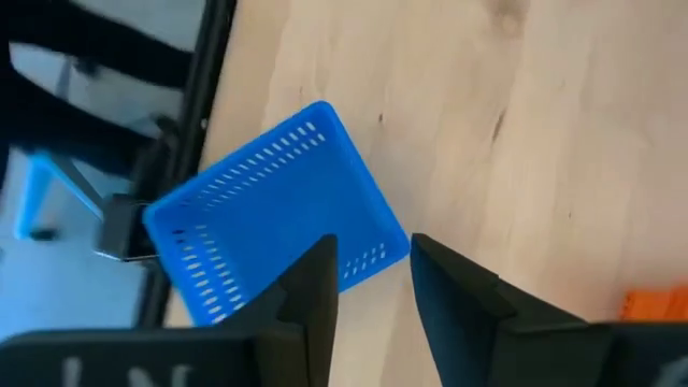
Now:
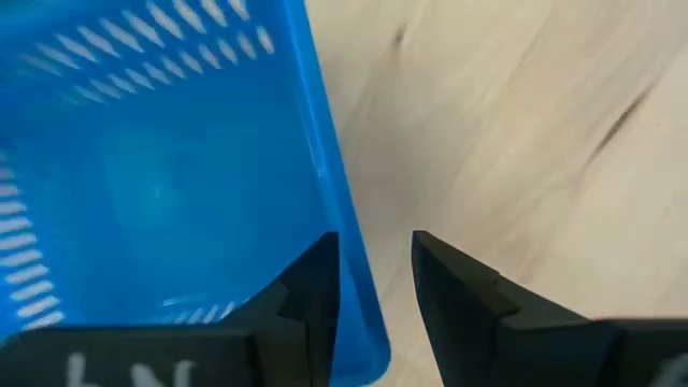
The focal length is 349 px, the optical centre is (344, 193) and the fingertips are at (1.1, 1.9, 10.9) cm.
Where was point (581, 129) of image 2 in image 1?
[480, 135]
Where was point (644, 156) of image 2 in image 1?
[516, 139]
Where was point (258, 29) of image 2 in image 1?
[318, 134]
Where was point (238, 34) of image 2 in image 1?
[309, 139]
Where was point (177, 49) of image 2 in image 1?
[277, 157]
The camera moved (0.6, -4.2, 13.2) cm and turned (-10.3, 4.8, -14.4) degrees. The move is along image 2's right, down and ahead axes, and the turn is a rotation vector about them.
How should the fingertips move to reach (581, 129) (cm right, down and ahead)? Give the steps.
In image 1: (480, 135)
Lens distortion: small
Corrected for the turn = (480, 135) rotated by (10.3, -4.8, 14.4) degrees = (470, 104)
Parallax in x = 470 − 581 = -111 px
Pixels from centre = 470 − 344 = 126 px
Depth = (focal length × move right − pixels from centre × move ahead) / parallax = (349 × 0.6 − 126 × 13.2) / (-111) = (209.4 − 1663.2) / (-111) = -1453.8 / (-111) = 13.1 cm
Right of the camera = (x − centre x) × depth / focal length = (581 − 344) × 13.1 / 349 = 8.9 cm
Down from the camera = (y − centre y) × depth / focal length = (129 − 193) × 13.1 / 349 = -2.4 cm
Offset = (right, down, depth) − fingertips = (8.9, -2.4, 13.1) − (1.1, 1.9, 10.9) = (7.8, -4.3, 2.2) cm
Between the fingers? no
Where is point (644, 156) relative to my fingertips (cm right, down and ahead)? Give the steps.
In image 1: (516, 139)
Lens distortion: small
Corrected for the turn = (516, 139) rotated by (10.3, -4.8, 14.4) degrees = (502, 118)
Parallax in x = 502 − 644 = -142 px
Pixels from centre = 502 − 344 = 158 px
Depth = (focal length × move right − pixels from centre × move ahead) / parallax = (349 × 0.6 − 158 × 13.2) / (-142) = (209.4 − 2085.6) / (-142) = -1876.2 / (-142) = 13.2 cm
Right of the camera ≈ 11.5 cm
Down from the camera ≈ -1.4 cm
Offset = (right, down, depth) − fingertips = (11.5, -1.4, 13.2) − (1.1, 1.9, 10.9) = (10.4, -3.3, 2.3) cm
Between the fingers? no
